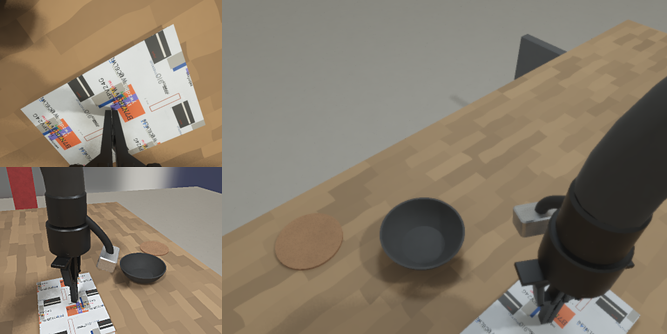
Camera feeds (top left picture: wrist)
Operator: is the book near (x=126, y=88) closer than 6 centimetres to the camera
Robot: Nope
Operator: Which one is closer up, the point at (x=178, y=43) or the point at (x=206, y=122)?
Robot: The point at (x=178, y=43)
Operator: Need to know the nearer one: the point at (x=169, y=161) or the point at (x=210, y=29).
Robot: The point at (x=210, y=29)
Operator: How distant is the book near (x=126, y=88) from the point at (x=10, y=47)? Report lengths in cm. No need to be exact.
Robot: 13 centimetres
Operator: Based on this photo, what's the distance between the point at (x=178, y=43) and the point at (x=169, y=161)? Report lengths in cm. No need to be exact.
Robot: 17 centimetres
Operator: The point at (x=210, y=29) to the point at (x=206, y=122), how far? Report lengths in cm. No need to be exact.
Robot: 12 centimetres
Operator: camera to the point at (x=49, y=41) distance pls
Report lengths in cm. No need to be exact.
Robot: 10 centimetres
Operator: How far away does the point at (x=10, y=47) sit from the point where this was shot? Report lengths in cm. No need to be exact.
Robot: 11 centimetres
